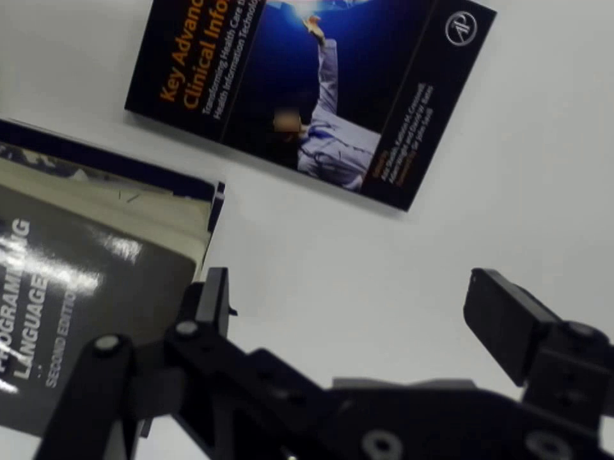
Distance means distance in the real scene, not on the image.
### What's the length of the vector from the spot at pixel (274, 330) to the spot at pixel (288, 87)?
Around 19.8 centimetres.

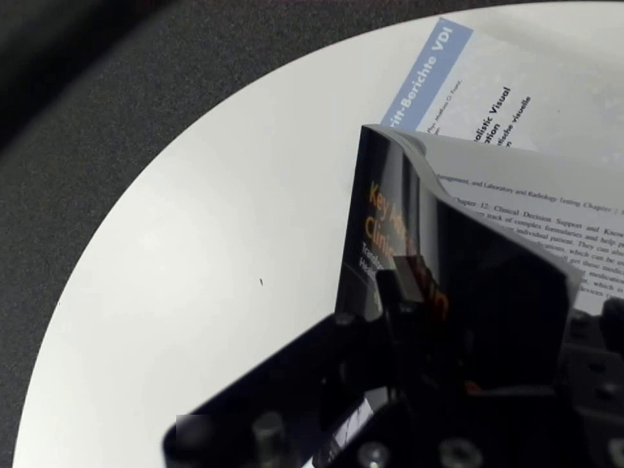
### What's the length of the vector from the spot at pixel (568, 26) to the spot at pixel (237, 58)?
Around 138.8 centimetres.

